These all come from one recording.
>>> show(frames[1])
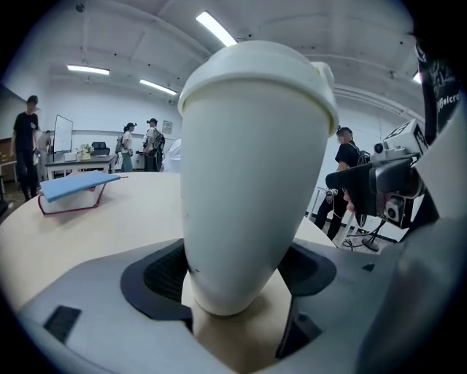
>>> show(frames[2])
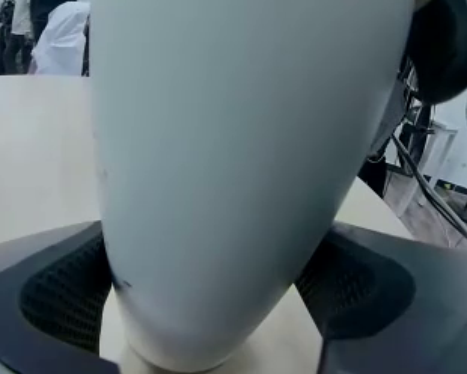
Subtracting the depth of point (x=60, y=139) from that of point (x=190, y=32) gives -0.235 m.
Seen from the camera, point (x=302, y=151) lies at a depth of 0.050 m.
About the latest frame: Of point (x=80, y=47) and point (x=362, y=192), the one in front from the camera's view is point (x=362, y=192).
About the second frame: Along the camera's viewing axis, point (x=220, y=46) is 0.036 m out.
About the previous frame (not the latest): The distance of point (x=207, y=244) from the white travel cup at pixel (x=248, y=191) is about 0.047 m.
